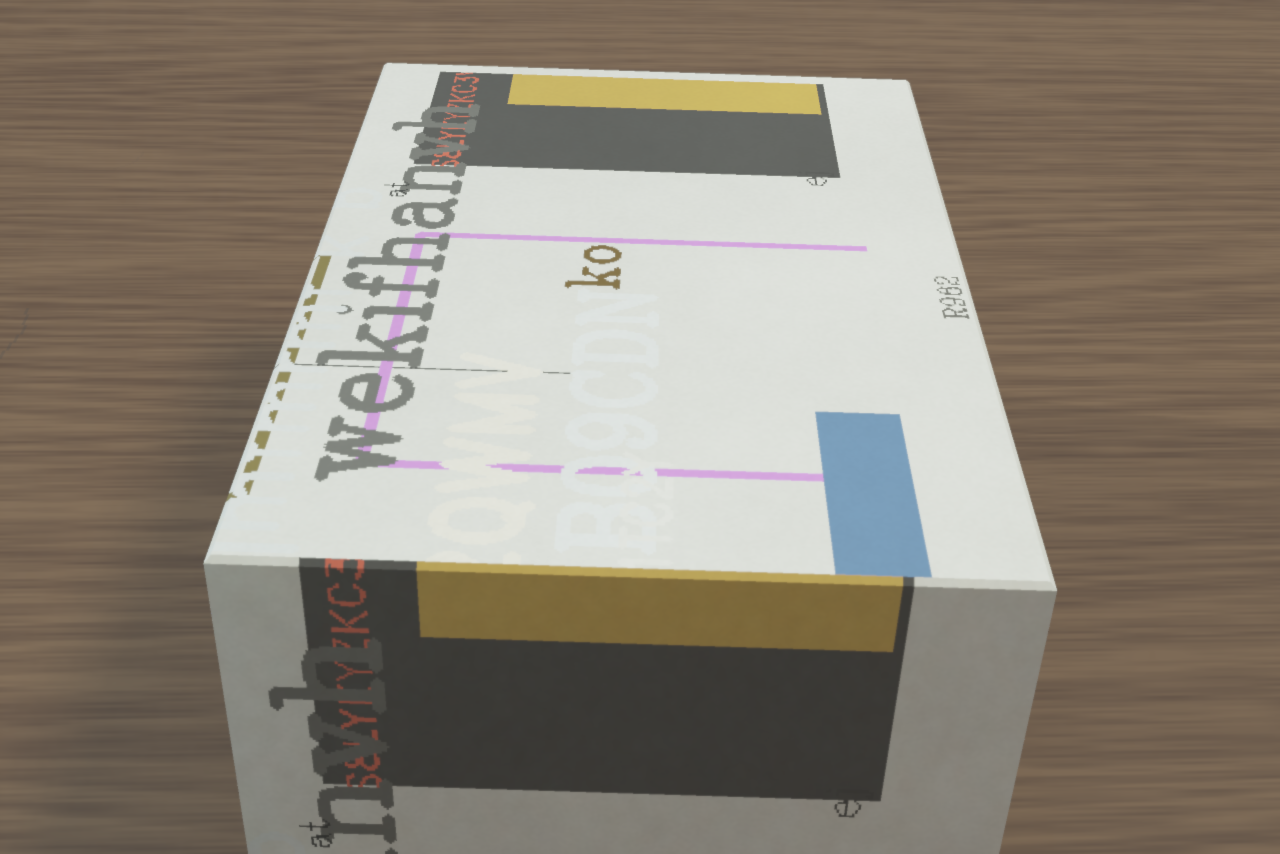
- extra depth of the point at (41, 127) over the point at (509, 453): 24.0 centimetres
- real distance the box located at (631, 487) to the point at (509, 453): 1.7 centimetres
- sensor-to-box located at (631, 487) distance: 21.5 centimetres
- the point at (41, 127) to the point at (826, 661) dist: 33.3 centimetres
- est. distance the point at (608, 654) to the point at (310, 840): 5.4 centimetres
